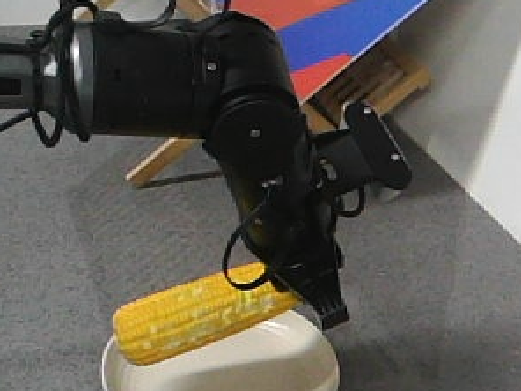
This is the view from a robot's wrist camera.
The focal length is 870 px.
Query: For the yellow corn cob at pixel (203, 310), is its width over 3cm? Return a boolean.
Result: True
Query: The yellow corn cob at pixel (203, 310) — real length? Give it in centimetres. A rough figure will do.
Result: close to 12cm
Query: How far from the camera would you say the yellow corn cob at pixel (203, 310) is? Give it in centimetres. A rough figure will do.
Result: 63cm.
